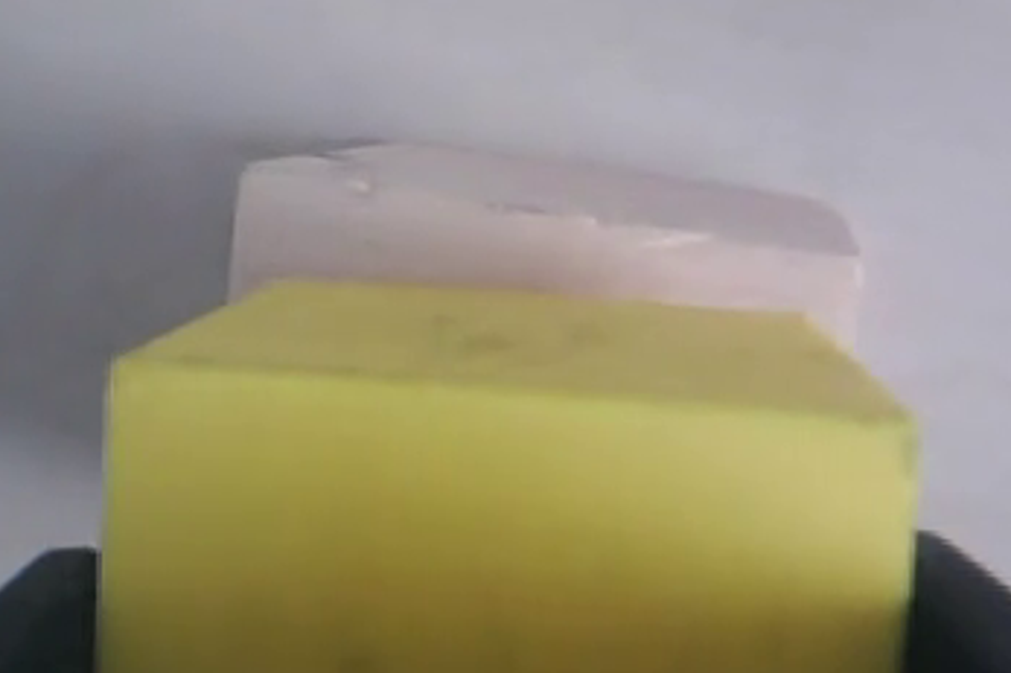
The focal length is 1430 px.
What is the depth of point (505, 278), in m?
0.184
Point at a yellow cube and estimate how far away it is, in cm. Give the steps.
Location: (505, 604)
Opposite edges: (103, 640), (895, 663)
Span in the image = √((895 - 103)² + (663 - 640)²) = 792 px
Physical span ≈ 5.4 cm
Depth = focal length × physical span / span in the image = 1430 × 5.4 / 792 = 9.8 cm
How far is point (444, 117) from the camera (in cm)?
26.6
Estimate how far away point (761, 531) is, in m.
0.097
